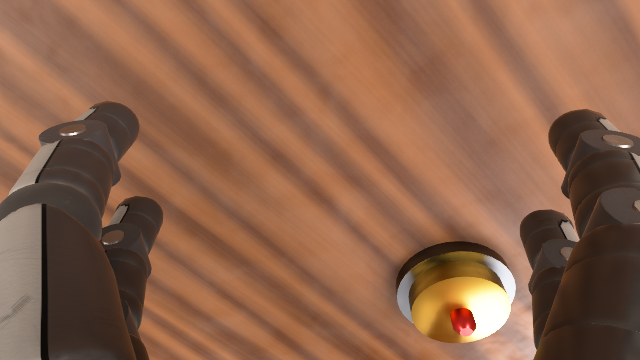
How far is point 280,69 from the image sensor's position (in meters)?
0.289

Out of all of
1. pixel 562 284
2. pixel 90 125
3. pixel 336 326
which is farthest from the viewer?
pixel 336 326

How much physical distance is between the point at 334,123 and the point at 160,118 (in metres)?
0.140

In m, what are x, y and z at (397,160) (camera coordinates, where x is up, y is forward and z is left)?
(0.016, 0.321, -0.064)

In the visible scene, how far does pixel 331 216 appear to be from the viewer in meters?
0.354

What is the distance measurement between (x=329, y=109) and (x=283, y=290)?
8.02 inches

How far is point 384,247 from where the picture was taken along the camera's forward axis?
0.369 meters

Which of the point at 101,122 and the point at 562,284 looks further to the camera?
the point at 101,122

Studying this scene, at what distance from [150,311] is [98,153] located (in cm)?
39.4

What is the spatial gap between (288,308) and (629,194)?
15.02 inches

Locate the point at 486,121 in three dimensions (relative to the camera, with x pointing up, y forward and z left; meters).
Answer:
(0.045, 0.299, -0.127)

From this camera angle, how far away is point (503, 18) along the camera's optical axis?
0.262m

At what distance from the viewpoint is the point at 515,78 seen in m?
0.282

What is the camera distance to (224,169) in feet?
1.104

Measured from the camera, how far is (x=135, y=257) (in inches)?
4.71

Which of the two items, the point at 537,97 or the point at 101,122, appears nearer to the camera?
the point at 101,122

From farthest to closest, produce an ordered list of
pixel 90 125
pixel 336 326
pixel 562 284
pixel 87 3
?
pixel 336 326 → pixel 87 3 → pixel 90 125 → pixel 562 284

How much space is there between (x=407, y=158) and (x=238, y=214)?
160 millimetres

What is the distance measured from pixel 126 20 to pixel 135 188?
0.145m

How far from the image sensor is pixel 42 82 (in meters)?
0.307

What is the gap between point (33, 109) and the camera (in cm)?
31.9

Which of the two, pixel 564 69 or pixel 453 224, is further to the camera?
pixel 453 224

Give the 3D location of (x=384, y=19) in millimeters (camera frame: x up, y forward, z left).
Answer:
(110, 267, -44)
